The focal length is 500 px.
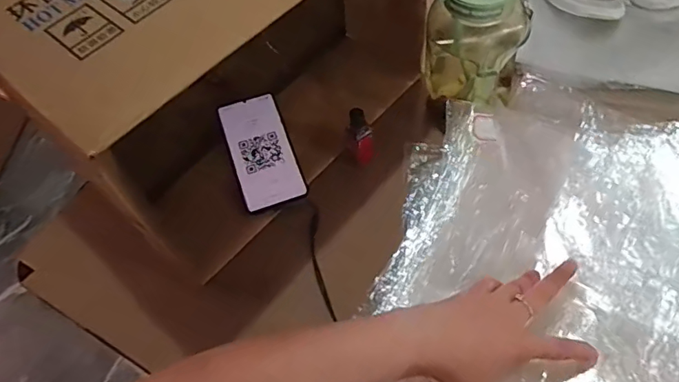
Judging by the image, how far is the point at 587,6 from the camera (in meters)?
0.675

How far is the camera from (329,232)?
0.589m

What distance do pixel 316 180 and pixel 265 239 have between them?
92 millimetres

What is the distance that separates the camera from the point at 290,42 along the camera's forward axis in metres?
0.637

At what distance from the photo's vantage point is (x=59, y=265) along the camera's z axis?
1.961 feet

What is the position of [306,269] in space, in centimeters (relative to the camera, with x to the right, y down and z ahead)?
(-3.6, 8.7, 56.4)

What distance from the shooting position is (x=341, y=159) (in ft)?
2.017

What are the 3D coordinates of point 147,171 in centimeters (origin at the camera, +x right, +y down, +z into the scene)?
(-21.5, -2.3, 58.2)

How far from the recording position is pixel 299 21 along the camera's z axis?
62.3 centimetres

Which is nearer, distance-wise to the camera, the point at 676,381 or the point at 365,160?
the point at 676,381

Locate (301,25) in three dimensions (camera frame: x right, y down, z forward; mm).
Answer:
(-47, -209, 631)

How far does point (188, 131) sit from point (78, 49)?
0.611ft

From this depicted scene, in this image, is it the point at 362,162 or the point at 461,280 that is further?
the point at 362,162

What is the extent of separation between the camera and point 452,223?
520 millimetres

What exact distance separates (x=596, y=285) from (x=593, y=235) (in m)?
0.053

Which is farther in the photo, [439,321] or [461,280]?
[461,280]

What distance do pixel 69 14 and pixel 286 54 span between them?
261mm

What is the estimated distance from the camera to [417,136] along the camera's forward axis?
0.636 m

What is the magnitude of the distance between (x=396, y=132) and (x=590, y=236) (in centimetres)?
25.5

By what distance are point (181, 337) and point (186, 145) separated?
0.704 feet

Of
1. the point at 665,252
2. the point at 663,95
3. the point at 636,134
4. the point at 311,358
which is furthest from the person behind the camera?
the point at 663,95

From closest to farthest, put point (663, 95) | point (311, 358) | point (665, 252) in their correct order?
point (311, 358)
point (665, 252)
point (663, 95)

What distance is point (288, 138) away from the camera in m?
0.627
